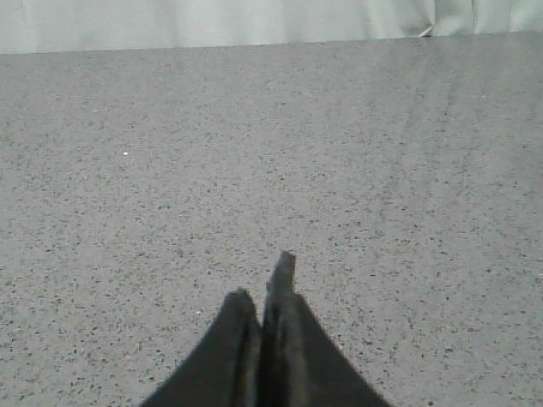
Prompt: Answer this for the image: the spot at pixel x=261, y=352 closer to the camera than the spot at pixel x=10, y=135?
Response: Yes.

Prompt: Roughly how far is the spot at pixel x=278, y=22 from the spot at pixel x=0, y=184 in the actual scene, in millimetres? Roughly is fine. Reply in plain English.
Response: The spot at pixel x=0, y=184 lies at a distance from the spot at pixel x=278, y=22 of about 426 mm.

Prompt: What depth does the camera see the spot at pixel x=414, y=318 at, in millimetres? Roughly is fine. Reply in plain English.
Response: Along the camera's viewing axis, the spot at pixel x=414, y=318 is 371 mm out.

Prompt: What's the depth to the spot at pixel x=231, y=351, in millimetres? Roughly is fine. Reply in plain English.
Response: In camera coordinates, the spot at pixel x=231, y=351 has a depth of 90 mm.

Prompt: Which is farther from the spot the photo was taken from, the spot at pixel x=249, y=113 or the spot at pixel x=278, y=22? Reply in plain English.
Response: Of the spot at pixel x=249, y=113 and the spot at pixel x=278, y=22, the one farther from the camera is the spot at pixel x=278, y=22.

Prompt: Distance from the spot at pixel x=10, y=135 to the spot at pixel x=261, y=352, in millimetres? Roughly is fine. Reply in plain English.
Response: A string stretched from the spot at pixel x=261, y=352 to the spot at pixel x=10, y=135 would measure 543 mm.

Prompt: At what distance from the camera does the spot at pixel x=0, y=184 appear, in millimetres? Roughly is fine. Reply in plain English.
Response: The spot at pixel x=0, y=184 lies at roughly 507 mm from the camera.

